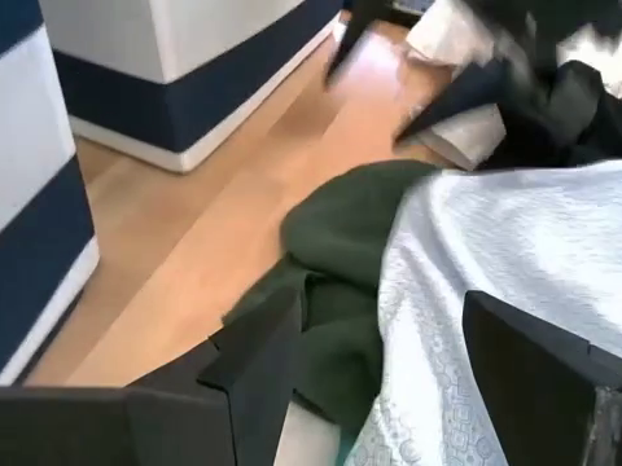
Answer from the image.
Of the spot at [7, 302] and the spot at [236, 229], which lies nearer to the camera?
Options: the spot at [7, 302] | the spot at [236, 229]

the spot at [7, 302]

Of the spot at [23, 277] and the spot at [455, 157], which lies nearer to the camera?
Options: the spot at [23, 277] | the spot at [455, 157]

the spot at [23, 277]

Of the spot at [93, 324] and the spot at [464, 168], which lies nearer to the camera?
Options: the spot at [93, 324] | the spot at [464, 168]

the spot at [93, 324]

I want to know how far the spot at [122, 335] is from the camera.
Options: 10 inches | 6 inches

10 inches

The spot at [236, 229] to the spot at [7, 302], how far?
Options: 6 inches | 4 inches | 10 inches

6 inches

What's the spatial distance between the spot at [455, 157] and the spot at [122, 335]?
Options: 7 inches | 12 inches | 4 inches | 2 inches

12 inches

